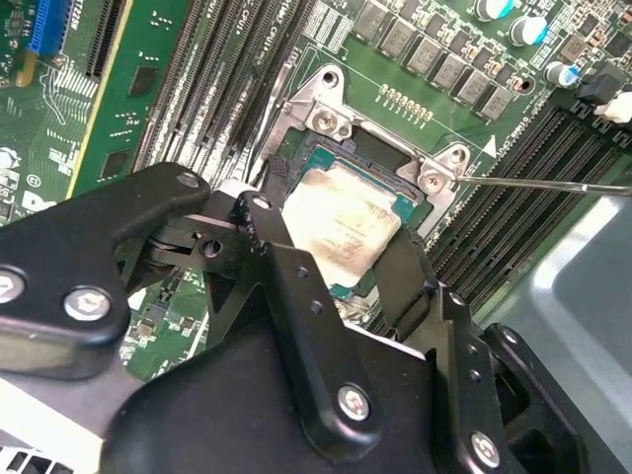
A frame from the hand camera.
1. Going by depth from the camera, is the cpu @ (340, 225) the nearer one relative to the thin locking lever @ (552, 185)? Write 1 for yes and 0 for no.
0
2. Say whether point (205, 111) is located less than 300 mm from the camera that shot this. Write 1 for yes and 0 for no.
1
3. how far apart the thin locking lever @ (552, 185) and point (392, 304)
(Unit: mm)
My estimate is 59 mm.
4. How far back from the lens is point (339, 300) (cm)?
17.3 cm from the camera.
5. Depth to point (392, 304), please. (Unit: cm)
About 13.1 cm from the camera.
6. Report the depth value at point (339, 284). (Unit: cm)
Around 16.6 cm.
